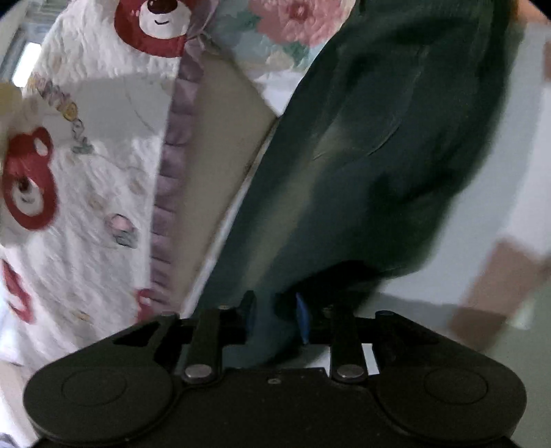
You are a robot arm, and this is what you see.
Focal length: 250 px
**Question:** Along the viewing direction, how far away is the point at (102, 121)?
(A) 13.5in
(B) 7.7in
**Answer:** A

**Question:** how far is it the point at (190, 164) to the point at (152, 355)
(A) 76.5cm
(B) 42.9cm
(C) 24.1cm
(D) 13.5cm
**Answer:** B

